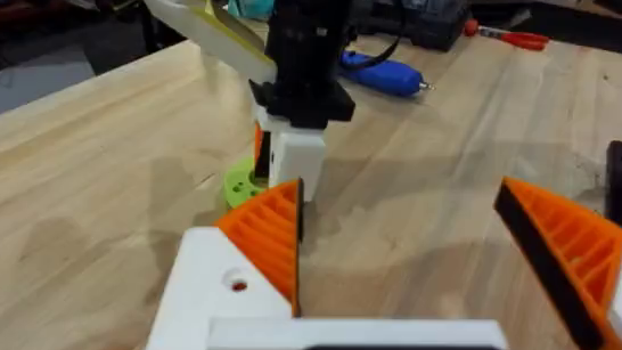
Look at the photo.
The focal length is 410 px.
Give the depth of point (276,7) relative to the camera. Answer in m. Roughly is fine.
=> Looks like 0.29 m.
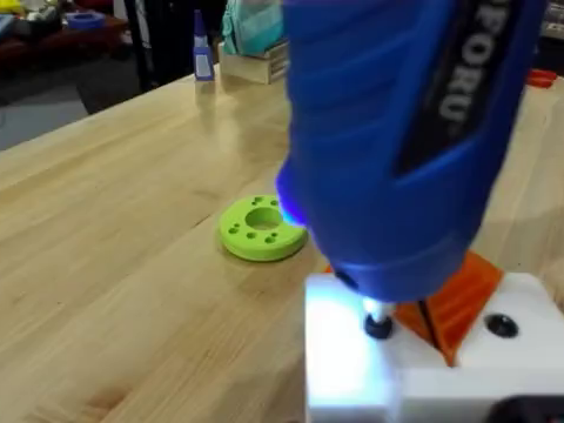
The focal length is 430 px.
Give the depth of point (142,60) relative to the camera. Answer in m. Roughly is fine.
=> Looks like 1.98 m.
